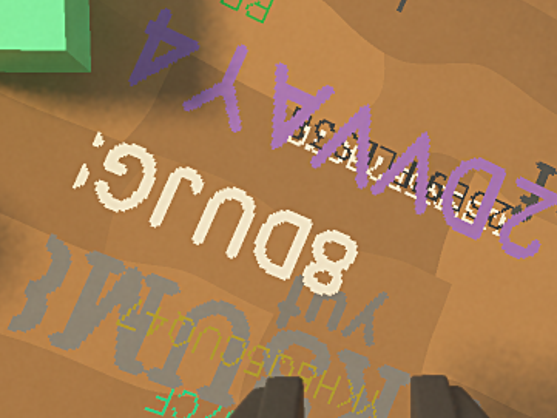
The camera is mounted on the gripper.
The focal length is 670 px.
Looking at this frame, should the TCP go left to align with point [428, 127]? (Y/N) N
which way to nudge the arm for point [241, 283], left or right Easy: left.
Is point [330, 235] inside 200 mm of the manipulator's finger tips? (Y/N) Y
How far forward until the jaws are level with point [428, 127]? Roughly 8.4 cm ahead of the tips.
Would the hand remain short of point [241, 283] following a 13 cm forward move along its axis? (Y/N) N
